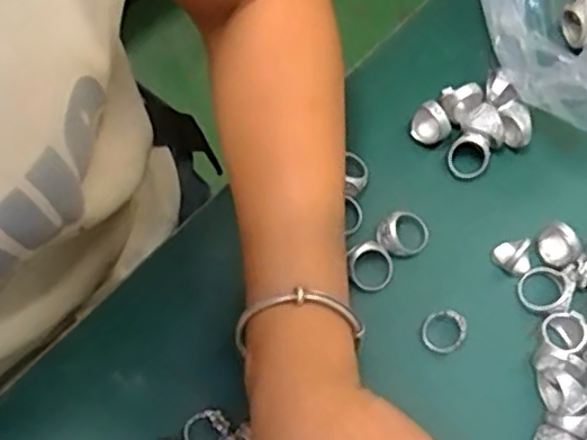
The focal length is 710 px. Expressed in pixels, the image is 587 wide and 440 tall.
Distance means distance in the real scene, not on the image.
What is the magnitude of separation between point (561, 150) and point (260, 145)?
0.657 feet

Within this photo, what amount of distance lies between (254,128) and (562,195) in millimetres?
204

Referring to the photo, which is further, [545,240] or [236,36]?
[545,240]

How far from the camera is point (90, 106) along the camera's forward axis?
271mm

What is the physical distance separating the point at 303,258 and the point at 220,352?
0.090m

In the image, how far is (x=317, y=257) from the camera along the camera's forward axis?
1.091 ft

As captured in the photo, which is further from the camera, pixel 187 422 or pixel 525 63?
pixel 525 63

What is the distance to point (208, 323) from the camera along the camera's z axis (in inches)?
15.39

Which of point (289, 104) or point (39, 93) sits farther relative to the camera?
point (289, 104)

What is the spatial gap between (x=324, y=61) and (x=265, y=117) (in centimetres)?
4.1

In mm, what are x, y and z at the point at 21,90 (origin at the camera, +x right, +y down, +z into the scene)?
(-88, -42, 235)

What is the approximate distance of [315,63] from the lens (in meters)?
0.352

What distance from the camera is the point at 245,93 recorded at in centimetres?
35.3

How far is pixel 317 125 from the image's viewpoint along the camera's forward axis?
34.6 cm

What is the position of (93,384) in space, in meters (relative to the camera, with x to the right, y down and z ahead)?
(-0.107, 0.088, 0.380)

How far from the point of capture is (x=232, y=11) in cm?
35.9

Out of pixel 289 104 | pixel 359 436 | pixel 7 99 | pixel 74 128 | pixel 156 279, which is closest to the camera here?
pixel 7 99

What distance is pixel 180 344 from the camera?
1.271 feet

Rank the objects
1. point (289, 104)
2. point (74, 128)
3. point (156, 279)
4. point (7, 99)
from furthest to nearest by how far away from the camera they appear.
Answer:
point (156, 279)
point (289, 104)
point (74, 128)
point (7, 99)

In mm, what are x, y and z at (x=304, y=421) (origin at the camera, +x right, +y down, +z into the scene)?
(5, 87, 302)

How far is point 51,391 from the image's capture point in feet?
1.242

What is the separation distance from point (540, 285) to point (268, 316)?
0.572ft

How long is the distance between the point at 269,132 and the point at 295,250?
60 millimetres
